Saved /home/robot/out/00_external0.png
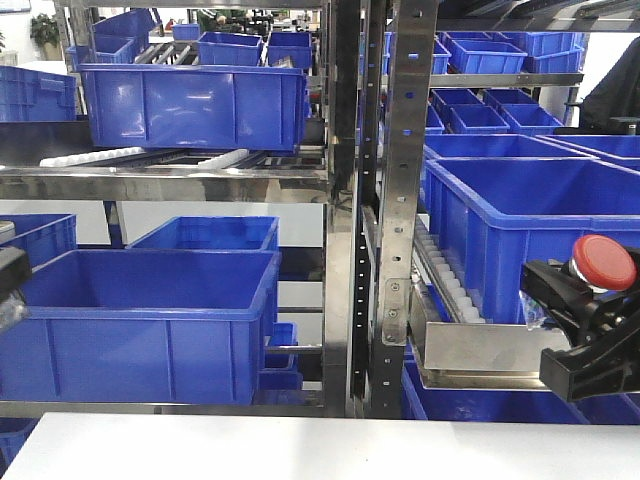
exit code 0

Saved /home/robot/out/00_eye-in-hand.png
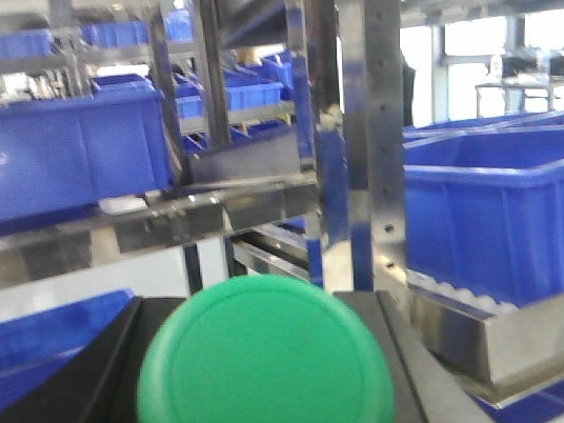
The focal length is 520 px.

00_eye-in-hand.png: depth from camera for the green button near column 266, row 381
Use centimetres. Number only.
7.9

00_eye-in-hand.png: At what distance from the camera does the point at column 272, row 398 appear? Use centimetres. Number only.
7.7

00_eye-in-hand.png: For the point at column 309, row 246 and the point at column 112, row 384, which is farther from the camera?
point at column 309, row 246

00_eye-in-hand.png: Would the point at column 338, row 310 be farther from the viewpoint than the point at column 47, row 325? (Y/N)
N

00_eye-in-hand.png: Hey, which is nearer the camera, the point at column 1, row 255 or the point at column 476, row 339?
point at column 1, row 255

